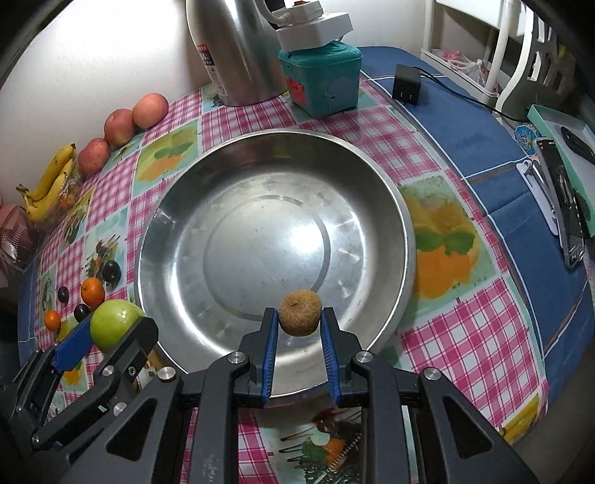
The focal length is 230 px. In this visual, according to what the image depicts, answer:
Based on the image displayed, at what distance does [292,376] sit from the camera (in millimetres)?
139

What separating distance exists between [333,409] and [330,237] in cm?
13.6

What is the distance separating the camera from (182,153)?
26.2cm

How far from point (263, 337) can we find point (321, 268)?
3.84 inches

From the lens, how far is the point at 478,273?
15.5 centimetres

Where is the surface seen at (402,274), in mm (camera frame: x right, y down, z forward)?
(70, 13, 138)

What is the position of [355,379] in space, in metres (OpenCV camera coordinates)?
(0.021, 0.043, 0.070)

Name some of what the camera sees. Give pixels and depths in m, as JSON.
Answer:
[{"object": "small brown fruit", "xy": [300, 313], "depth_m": 0.115}]

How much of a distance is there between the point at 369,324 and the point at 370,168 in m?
0.121

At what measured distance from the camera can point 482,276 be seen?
15.3cm

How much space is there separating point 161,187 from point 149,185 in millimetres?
28

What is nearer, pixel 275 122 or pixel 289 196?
pixel 289 196

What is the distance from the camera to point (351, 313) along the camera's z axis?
162mm

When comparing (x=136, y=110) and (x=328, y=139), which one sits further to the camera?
(x=136, y=110)

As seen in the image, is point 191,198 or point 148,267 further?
point 191,198

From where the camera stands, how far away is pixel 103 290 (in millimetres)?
208

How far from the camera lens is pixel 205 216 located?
0.216 meters

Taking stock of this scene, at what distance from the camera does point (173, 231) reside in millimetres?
205
